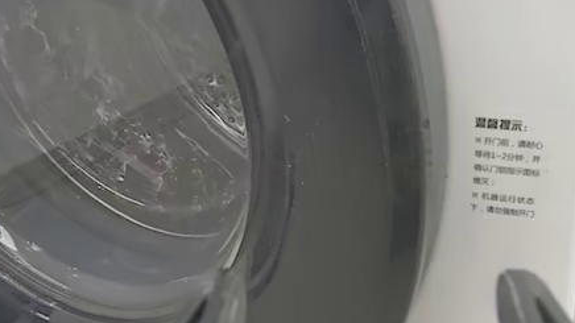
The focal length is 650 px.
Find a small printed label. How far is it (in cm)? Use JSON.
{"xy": [507, 173], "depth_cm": 26.8}
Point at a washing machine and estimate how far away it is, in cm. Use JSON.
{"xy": [161, 11], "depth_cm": 33.5}
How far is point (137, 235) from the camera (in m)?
0.44
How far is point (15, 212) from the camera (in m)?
0.46
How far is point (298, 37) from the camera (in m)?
0.24
